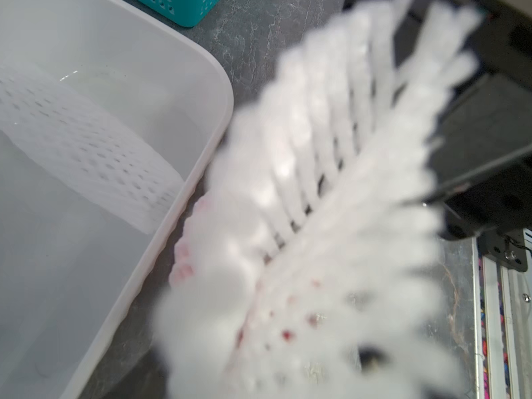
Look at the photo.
Operator: left/right distance from the fingertips to the basket at (185, 10)
Measure in centimeters. Reply in plain English.
Robot: 9.1 centimetres to the left to line up with the basket at (185, 10).
Operator: How far should I advance the hand so its fingertips are level with the white bin at (51, 264) (centimeters)? Reply in plain English.
Robot: Roughly 5.6 centimetres.
Operator: Determine, in the wrist camera frame, whether the TCP must shift up or down to point straight at the basket at (185, 10). Reply in plain English.
Robot: Up, as the camera sees it.
Operator: What's the sideways correction so the jaws line up with the white bin at (51, 264) (centimeters)? Reply in plain English.
Robot: About 15.3 centimetres to the left.
Operator: How far must you still advance to be level with the basket at (185, 10) (centimeters)? Reply in plain English.
Robot: Around 22.6 centimetres forward.
